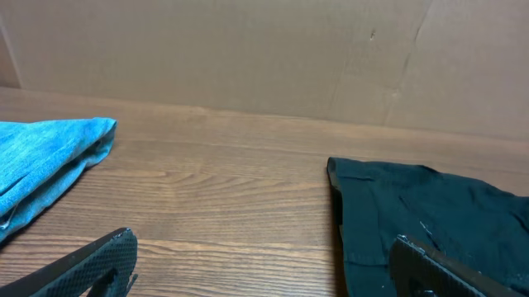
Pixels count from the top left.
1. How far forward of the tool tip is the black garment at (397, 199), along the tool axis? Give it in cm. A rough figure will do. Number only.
22
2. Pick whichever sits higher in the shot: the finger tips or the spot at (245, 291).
the finger tips
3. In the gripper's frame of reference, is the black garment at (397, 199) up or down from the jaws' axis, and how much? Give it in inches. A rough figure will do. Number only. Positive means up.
-6
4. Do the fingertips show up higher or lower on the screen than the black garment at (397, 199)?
lower
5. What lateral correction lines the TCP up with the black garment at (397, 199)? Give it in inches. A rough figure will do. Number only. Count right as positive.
7
